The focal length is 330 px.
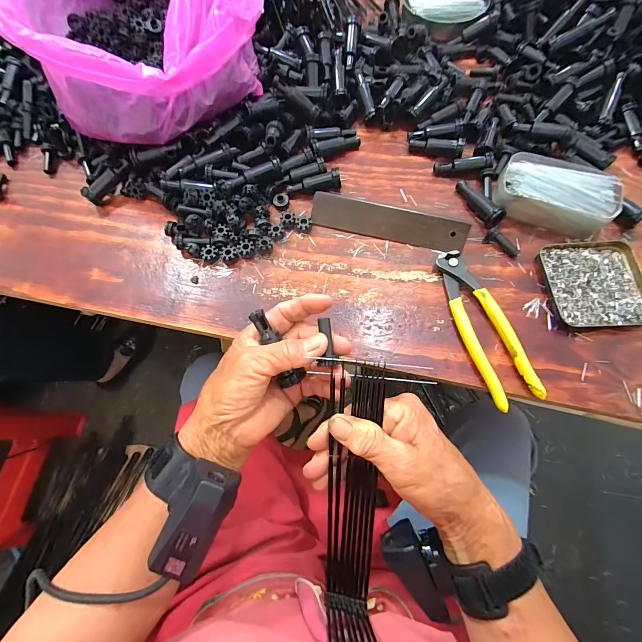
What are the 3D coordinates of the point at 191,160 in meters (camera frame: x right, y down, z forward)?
(-0.153, -0.189, 0.387)

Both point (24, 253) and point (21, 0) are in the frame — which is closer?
point (21, 0)

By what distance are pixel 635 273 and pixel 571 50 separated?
0.308 metres

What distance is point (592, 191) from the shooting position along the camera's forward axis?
348 mm

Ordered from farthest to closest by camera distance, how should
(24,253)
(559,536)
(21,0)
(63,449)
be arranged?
(63,449), (559,536), (24,253), (21,0)

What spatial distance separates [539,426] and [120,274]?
1.077 meters

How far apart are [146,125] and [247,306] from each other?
0.233 metres

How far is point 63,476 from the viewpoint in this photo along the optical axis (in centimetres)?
96.0

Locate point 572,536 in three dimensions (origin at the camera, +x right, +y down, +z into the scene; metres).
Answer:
(0.670, 0.575, 0.874)

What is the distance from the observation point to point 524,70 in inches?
17.19

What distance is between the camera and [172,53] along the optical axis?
33.7cm

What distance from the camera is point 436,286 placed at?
357mm

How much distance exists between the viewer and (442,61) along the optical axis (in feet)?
1.496

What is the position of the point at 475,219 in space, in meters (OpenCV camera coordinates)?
(0.181, -0.119, 0.383)

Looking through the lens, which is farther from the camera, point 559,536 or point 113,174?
point 559,536

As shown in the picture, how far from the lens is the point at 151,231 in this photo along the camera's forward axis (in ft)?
1.295

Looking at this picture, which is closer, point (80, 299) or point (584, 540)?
point (80, 299)

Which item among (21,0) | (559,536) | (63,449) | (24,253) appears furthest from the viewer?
(63,449)

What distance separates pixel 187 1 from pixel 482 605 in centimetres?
58.5

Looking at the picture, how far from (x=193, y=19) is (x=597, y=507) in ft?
4.434

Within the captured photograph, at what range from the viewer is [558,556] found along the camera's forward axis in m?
0.850

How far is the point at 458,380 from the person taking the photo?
12.56 inches

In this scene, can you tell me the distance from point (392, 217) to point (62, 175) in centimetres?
43.3
